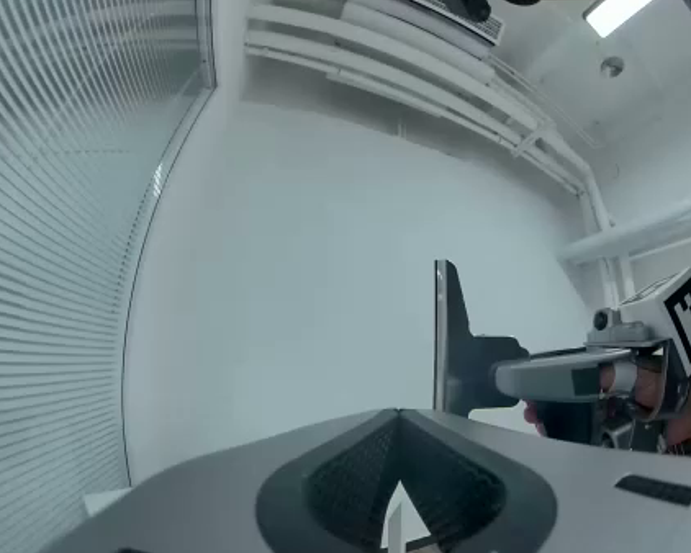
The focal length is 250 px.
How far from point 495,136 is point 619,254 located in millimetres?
1506

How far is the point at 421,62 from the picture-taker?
114.8cm

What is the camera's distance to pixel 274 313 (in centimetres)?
114.7

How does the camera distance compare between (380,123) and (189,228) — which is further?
(380,123)

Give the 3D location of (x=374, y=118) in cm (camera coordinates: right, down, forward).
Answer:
(16.0, -112.7, 159.8)

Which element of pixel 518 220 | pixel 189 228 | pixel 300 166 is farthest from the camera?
pixel 518 220

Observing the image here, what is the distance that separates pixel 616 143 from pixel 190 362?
3728 mm

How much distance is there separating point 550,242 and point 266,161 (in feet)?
7.72

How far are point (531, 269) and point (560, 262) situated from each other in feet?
1.70

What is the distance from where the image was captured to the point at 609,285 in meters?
1.40

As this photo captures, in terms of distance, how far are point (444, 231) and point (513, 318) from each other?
78.6cm

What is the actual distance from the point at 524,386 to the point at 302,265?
3.789ft

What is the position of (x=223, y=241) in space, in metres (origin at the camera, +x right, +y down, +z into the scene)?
(-0.590, -0.169, 1.181)

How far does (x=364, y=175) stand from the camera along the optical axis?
1446mm

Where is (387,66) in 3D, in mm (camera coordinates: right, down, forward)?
(180, -1240, 1199)

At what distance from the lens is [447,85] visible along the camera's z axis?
1.32m

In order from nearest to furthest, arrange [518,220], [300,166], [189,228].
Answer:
[189,228] → [300,166] → [518,220]

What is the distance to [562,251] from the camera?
171.4 centimetres

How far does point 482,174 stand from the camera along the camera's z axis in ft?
5.64

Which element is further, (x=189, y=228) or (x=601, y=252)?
(x=601, y=252)

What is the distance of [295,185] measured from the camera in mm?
1335

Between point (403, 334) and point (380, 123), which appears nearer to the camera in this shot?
point (403, 334)

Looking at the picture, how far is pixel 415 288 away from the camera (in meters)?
1.32
